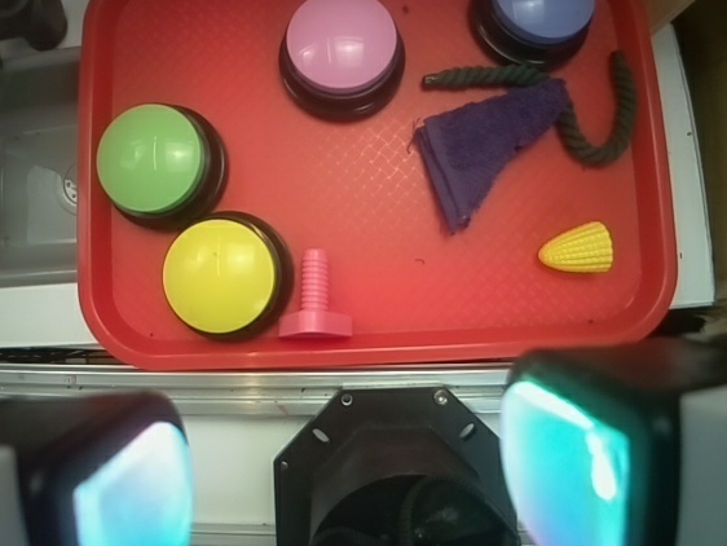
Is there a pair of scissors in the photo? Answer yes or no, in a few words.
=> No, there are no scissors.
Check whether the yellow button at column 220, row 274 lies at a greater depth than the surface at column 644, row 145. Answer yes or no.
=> No.
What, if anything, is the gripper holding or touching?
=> The gripper isn't holding anything.
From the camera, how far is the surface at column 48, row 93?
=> Approximately 28.6cm.
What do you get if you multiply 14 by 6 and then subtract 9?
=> 75
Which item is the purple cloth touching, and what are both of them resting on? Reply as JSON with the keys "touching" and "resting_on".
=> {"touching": "dark green rope", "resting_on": "red tray"}
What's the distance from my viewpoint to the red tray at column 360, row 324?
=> 28.8cm or so.
